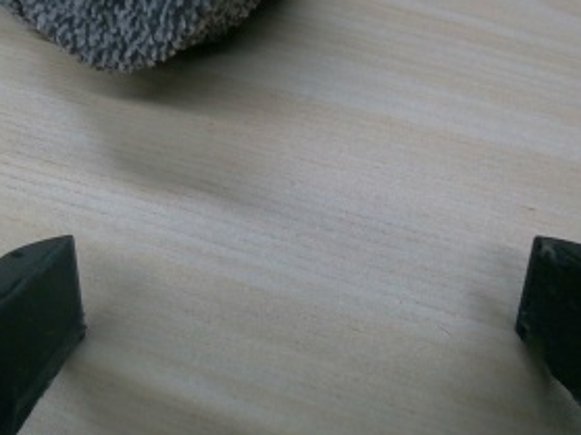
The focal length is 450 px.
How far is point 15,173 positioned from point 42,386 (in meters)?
0.067

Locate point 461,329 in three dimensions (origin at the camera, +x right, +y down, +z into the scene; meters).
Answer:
(0.039, 0.026, 0.106)

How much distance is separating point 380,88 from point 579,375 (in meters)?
0.088

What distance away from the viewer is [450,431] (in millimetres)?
96

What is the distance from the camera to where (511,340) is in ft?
0.346

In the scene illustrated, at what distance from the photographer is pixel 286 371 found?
98mm

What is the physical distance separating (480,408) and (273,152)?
77 millimetres

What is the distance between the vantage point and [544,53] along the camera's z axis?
0.145 metres

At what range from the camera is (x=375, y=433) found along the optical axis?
0.095 metres

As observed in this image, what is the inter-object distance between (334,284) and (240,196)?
0.032 m

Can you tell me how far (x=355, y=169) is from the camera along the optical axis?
0.122 m

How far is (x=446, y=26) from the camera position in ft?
0.481

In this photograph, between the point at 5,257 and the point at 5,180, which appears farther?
the point at 5,180

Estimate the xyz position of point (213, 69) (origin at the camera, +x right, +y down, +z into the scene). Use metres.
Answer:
(-0.023, -0.044, 0.134)

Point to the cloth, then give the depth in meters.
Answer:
(130,7), 0.098 meters

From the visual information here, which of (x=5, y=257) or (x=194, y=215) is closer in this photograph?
(x=5, y=257)

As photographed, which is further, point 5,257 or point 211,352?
point 211,352

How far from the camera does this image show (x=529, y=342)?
0.345 feet
